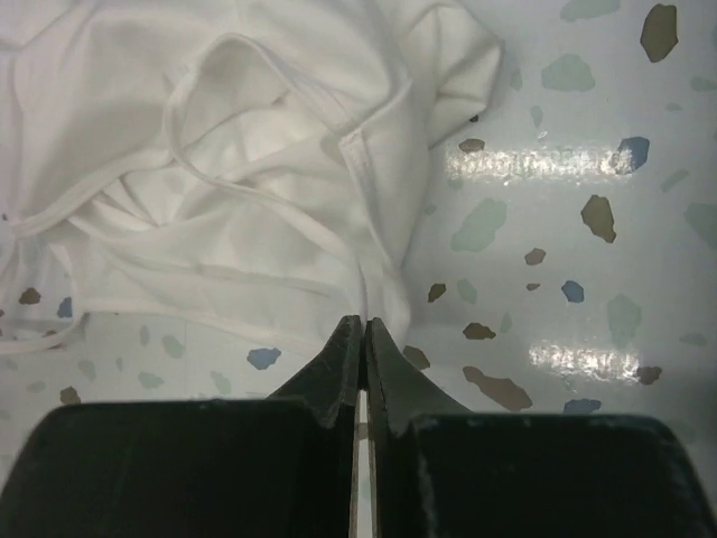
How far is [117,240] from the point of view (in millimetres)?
231

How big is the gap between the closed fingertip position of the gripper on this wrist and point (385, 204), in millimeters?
47

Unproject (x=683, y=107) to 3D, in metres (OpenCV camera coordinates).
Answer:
(0.119, -0.063, 0.164)

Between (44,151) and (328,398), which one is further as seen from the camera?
(44,151)

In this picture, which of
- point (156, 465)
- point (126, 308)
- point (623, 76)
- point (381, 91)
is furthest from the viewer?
point (126, 308)

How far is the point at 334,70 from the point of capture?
153mm

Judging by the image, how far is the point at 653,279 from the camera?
0.17 meters

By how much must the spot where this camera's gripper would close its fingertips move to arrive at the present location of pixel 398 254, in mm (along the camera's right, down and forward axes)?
(14, -26, 31)

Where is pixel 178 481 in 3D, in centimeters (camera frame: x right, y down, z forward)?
(-1.3, 1.4, 3.0)

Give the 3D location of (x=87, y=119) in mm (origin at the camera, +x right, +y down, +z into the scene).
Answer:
(-129, -72, 201)

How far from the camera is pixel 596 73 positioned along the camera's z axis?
171mm

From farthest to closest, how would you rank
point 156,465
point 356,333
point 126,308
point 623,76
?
point 126,308 → point 623,76 → point 356,333 → point 156,465

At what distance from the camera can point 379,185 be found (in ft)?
0.52

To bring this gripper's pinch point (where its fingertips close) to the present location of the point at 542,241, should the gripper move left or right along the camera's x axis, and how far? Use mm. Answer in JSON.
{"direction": "right", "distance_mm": 74}

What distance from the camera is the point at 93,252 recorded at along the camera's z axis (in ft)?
0.84

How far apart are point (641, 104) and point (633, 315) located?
0.08 meters

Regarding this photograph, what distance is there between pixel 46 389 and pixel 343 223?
9.03 inches

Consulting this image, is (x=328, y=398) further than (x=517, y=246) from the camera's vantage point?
No

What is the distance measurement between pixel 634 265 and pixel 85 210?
0.883 ft

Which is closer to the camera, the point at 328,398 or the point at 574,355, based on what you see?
the point at 328,398

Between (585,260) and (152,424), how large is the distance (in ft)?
0.59

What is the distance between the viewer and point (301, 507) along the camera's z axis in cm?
3.9

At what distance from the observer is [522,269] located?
0.18 meters

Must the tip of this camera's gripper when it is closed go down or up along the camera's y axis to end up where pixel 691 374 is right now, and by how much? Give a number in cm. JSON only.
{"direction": "down", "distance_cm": 2.1}

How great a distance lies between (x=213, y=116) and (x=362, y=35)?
0.279 ft

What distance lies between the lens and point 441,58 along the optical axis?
0.17 meters
